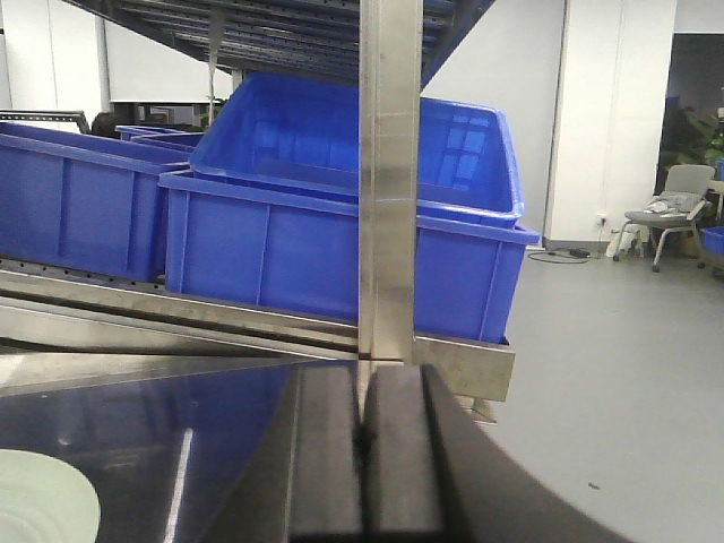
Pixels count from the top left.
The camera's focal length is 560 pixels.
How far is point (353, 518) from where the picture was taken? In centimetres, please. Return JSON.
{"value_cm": 7.5}
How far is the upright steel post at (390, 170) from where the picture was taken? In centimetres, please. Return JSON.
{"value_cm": 63.4}
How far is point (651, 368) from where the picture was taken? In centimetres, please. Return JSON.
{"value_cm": 236.3}
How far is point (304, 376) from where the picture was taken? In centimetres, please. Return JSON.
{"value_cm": 10.6}
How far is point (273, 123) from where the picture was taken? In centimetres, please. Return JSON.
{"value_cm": 112.2}
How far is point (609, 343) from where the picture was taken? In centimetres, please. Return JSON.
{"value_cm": 264.6}
